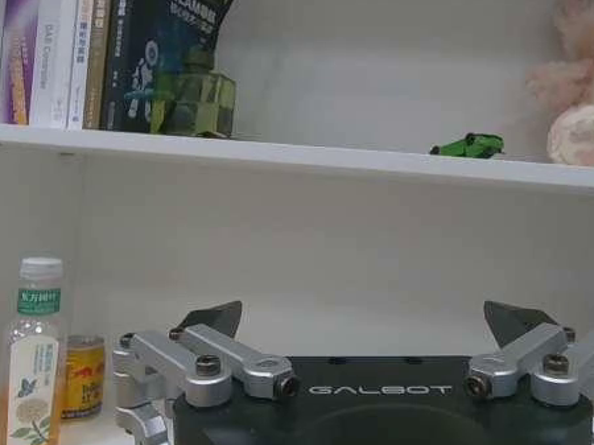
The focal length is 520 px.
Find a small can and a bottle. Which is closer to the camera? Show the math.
Small can: at (87, 357), depth: about 62.6 cm
Bottle: at (32, 383), depth: about 53.7 cm
Compare the depths: 53.7 < 62.6
Answer: bottle
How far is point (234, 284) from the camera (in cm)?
74.6
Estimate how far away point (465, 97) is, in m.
0.71
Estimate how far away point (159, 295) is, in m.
0.76
